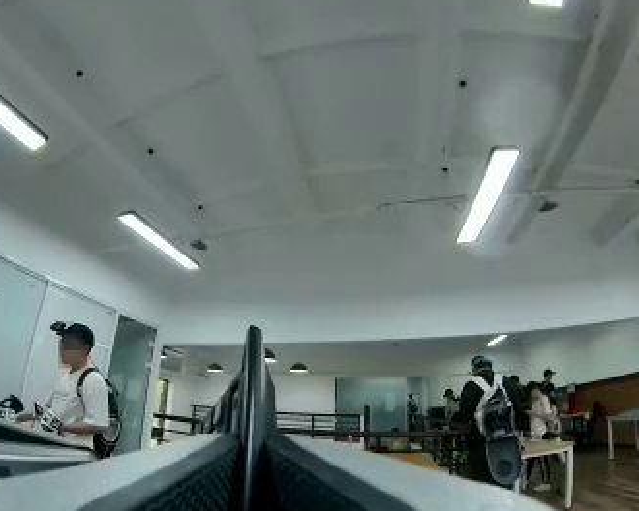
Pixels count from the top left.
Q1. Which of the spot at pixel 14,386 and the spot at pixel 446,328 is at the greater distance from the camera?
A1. spot at pixel 446,328

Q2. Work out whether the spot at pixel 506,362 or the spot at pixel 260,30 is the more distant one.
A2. spot at pixel 506,362

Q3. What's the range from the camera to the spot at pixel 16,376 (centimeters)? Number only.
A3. 167

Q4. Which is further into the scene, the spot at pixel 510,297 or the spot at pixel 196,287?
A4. spot at pixel 196,287

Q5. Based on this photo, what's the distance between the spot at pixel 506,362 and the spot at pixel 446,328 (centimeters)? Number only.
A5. 401

